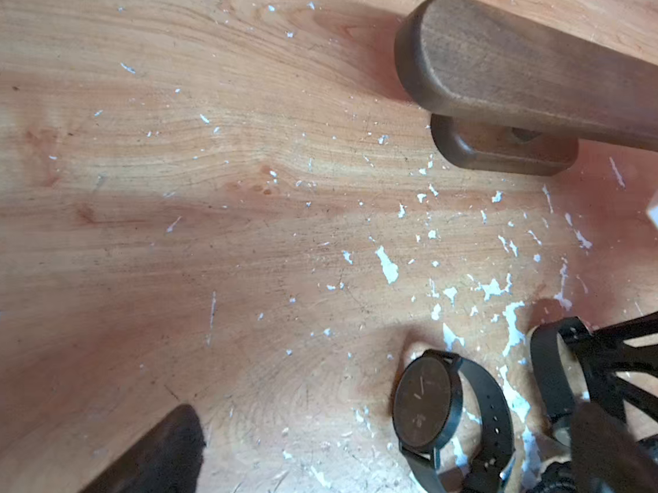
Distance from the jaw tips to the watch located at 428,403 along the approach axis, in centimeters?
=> ~6.0 centimeters
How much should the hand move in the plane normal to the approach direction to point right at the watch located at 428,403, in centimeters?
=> 2.1 centimeters to the right, 7.2 centimeters down
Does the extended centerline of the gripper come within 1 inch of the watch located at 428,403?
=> no
